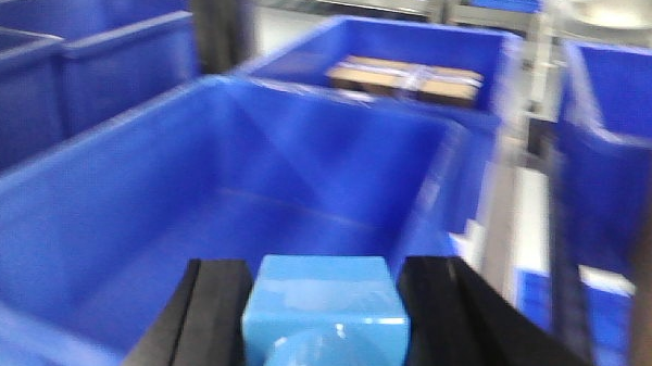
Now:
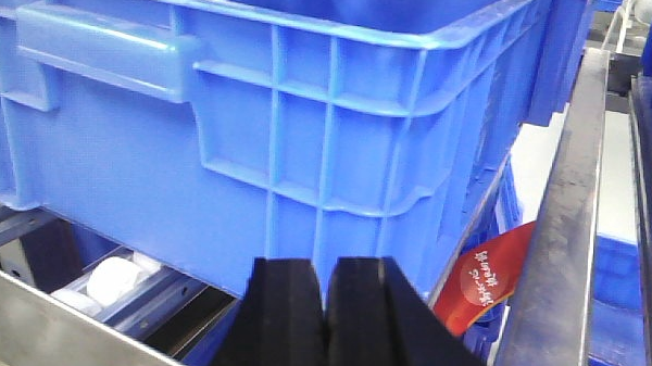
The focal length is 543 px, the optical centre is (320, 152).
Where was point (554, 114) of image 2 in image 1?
[469, 221]
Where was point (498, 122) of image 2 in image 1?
hidden
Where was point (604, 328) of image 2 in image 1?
hidden
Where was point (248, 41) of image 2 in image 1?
out of view
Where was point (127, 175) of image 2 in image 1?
out of view
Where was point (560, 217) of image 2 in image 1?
out of view
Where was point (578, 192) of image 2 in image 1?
hidden
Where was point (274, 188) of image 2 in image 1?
out of view
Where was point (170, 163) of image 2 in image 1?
out of view
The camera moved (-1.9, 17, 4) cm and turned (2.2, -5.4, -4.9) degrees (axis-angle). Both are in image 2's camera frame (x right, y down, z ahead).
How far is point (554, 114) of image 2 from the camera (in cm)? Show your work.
Match in image 1: (469, 221)
Lens distortion: small
With the camera's turn undone = (469, 221) rotated by (-2.2, 5.4, 4.9) degrees = (519, 260)
Parallax in y = 260 − 114 = 146 px
Pixels from centre = 260 − 152 = 108 px
Depth = (focal length × move down − pixels from centre × move ahead) ÷ parallax = (543 × 17 − 108 × 4) ÷ 146 = (9231 − 432) ÷ 146 = 8799 ÷ 146 = 60.3 cm
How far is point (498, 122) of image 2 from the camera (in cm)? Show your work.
Match in image 1: hidden, so can't triangulate
Estimated depth ≈ 43.1 cm
